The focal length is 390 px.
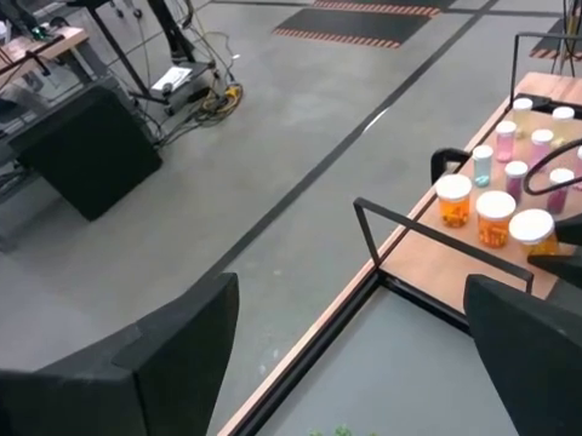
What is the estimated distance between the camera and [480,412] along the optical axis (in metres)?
0.420

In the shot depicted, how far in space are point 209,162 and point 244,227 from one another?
2.332 ft

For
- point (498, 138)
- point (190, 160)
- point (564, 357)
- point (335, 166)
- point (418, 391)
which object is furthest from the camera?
point (190, 160)

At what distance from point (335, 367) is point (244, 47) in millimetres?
3635

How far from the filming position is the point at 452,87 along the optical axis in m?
2.260

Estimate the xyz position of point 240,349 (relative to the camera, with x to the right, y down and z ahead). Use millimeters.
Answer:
(-197, 521, 1565)

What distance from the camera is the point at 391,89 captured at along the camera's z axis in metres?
2.460

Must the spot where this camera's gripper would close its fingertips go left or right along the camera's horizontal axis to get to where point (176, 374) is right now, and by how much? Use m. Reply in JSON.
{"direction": "left", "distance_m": 0.038}

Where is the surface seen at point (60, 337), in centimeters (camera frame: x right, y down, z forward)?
(-110.2, 57.2, 193.8)

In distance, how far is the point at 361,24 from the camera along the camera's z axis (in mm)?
3205

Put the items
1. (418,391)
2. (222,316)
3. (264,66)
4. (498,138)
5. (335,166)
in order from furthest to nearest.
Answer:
(264,66) > (335,166) > (498,138) > (418,391) > (222,316)

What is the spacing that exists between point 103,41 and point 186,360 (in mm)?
3847

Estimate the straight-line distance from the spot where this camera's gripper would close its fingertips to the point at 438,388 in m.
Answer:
0.420

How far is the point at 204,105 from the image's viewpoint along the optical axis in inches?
121.23

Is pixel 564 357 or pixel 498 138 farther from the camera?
pixel 498 138

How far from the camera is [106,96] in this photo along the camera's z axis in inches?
91.38

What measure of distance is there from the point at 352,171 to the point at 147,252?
118.0cm

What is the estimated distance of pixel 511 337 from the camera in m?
0.081

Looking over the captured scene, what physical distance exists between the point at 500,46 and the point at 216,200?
2004 mm

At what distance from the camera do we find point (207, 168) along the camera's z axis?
252.1cm

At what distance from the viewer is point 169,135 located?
2.952 m

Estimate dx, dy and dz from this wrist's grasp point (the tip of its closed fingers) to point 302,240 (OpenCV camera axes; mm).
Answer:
(40, 85, 1738)

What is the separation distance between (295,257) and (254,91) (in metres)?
1.722

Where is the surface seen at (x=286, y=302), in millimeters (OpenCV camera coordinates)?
(-15, 351, 1639)

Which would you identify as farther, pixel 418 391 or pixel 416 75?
pixel 416 75

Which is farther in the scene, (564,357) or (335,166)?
(335,166)

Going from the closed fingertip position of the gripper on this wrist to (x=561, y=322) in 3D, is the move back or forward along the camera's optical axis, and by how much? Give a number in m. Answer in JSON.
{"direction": "back", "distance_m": 0.038}
